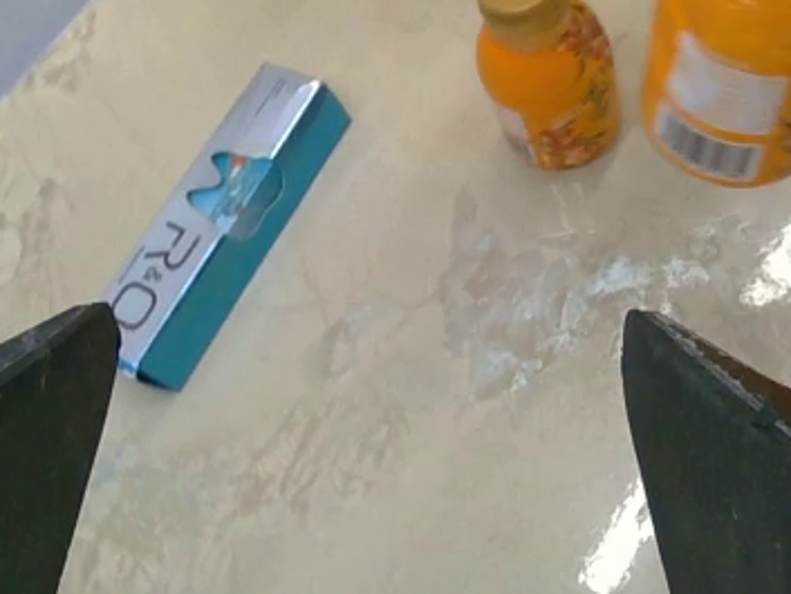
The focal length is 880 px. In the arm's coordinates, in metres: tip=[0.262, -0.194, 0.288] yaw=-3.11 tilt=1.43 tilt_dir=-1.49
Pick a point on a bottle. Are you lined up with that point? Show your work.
Bottle: at (760, 19)
Going straight down, the gripper lands at: (610, 578)
Gap right in the picture ≈ 0.085 m
Gap up in the picture ≈ 0.106 m
Picture right, in the arm's axes = (cos(yaw), sin(yaw)) = (cos(-3.11), sin(-3.11)) = (-1.000, -0.032)
Picture up, in the arm's axes = (-sin(yaw), cos(yaw)) = (0.032, -1.000)
Move = gap right × picture right + gap up × picture up = 0.085 × (-1.000, -0.032) + 0.106 × (0.032, -1.000) = (-0.082, -0.109) m
New position = tip + move = (0.262, -0.194) + (-0.082, -0.109) = (0.180, -0.303) m
Distance to move = √((-0.082)² + (-0.109)²) = 0.136 m
Lined up (within 0.02 m)? 0.136 ≥ 0.02, so no
